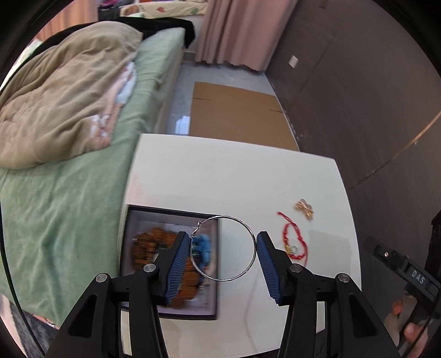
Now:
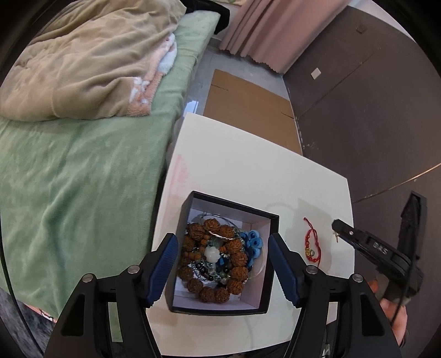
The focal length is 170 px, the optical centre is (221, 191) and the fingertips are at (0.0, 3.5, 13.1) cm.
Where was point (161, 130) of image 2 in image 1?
[121, 156]
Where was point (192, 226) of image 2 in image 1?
[140, 236]
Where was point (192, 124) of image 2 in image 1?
[149, 144]
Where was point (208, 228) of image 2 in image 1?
[153, 237]
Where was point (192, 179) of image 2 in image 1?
[147, 194]
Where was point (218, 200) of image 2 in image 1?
[159, 210]
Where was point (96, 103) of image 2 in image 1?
[67, 146]
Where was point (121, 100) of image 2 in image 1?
[86, 138]
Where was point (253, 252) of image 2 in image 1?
[202, 256]
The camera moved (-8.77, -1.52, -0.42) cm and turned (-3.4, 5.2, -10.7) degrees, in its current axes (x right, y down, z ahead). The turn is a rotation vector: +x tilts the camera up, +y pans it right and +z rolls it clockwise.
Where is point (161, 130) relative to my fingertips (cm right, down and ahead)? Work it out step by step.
In image 1: (121, 156)
Lens distortion: too large to triangulate
Estimated depth ≈ 23.7 cm
Right of the camera ≈ -9.3 cm
Down from the camera ≈ -9.3 cm
Offset = (right, down, depth) - fingertips = (-9.3, -9.3, 23.7) - (0.0, 3.5, 13.1) = (-9.3, -12.8, 10.6) cm
Is that point where the fingertips would close? no
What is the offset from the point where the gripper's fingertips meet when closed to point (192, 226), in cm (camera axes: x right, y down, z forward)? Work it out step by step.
In image 1: (140, 236)
Lens distortion: too large to triangulate
Estimated depth ≈ 17.4 cm
Right of the camera ≈ -3.1 cm
Down from the camera ≈ 3.7 cm
Offset = (right, down, depth) - fingertips = (-3.1, 3.7, 17.4) - (0.0, 3.5, 13.1) = (-3.1, 0.2, 4.3) cm
Is that point where the fingertips would close? no
